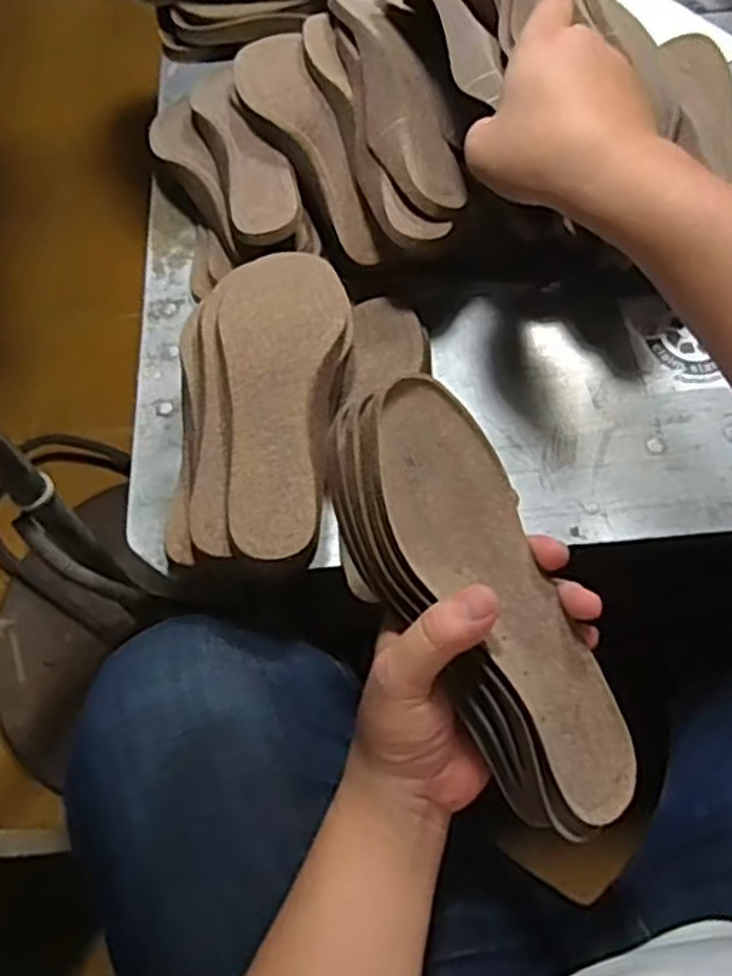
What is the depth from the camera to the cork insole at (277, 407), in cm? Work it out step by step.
Edges: (285, 252), (285, 559)
Real size parallel to the image plane: about 20.4 cm
Size in pixels = 559 - 252 = 307 px
Focal length: about 790 px
Distance = focal length * real size / size in pixels = 790 * 20.4 / 307 = 52.5 cm
